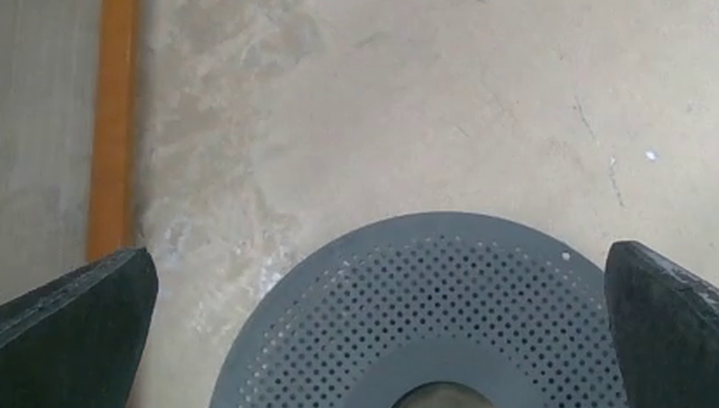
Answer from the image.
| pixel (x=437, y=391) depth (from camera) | 32.1 cm |
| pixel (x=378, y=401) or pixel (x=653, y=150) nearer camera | pixel (x=378, y=401) |
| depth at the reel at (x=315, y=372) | 32.2 cm |
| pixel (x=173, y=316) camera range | 41.0 cm |
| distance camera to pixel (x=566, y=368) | 30.7 cm |
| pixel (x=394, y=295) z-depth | 32.6 cm |
